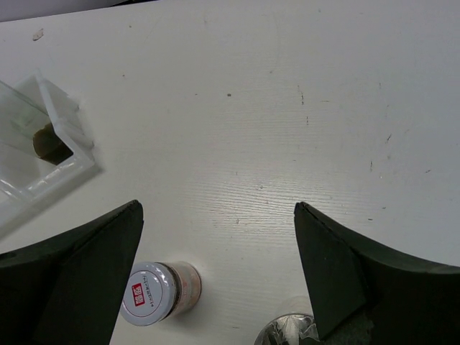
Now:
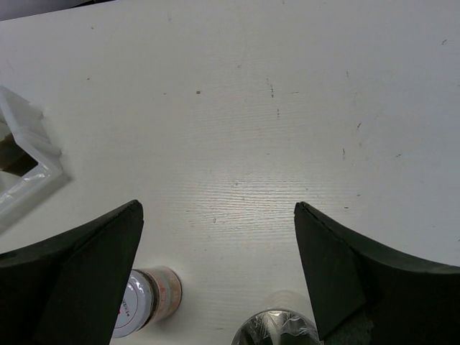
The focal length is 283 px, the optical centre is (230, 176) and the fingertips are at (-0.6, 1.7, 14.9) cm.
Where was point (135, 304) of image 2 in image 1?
[160, 296]
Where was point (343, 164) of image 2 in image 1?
[370, 176]
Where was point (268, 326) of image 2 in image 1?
[292, 329]
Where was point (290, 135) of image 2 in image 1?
[318, 143]
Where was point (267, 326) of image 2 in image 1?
[291, 329]
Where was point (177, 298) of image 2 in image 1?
[197, 294]
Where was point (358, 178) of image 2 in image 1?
[384, 191]
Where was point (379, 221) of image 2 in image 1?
[403, 235]
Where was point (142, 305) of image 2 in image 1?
[166, 297]
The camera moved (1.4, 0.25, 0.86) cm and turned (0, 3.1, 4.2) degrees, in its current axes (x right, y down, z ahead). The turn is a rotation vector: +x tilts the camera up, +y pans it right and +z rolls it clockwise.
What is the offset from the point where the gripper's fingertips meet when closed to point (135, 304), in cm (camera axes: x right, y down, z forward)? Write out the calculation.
Same point in image 1: (160, 296)
Lens distortion: small
Corrected for the turn = (160, 296) rotated by (0, -3.1, -4.2) degrees = (153, 303)
Shift in x = 153 - 135 = 18 px
Pixels from centre = 153 - 230 = -77 px
Depth = (focal length * move right - pixels from centre * move ahead) / shift = (283 * 1.4 - (-77) * 0.86) / 18 = (396.2 - (-66.22)) / 18 = 462.42 / 18 = 25.7 cm
Right of the camera ≈ -8.7 cm
Down from the camera ≈ 11.8 cm
From the fingertips = (right, down, depth) - fingertips = (-8.7, 11.8, 25.7) - (-0.6, 1.7, 14.9) = (-8.1, 10.1, 10.8) cm
Would the fingertips close on that exact spot? no
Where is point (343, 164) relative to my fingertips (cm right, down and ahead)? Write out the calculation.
Same point in image 1: (370, 176)
Lens distortion: small
Corrected for the turn = (370, 176) rotated by (0, -3.1, -4.2) degrees = (351, 167)
Shift in x = 351 - 343 = 8 px, too small to triangulate
Depth ≈ 35.6 cm
Right of the camera ≈ 14.4 cm
Down from the camera ≈ -1.6 cm
From the fingertips = (right, down, depth) - fingertips = (14.4, -1.6, 35.6) - (-0.6, 1.7, 14.9) = (15.0, -3.3, 20.7) cm
Would the fingertips close on that exact spot? no
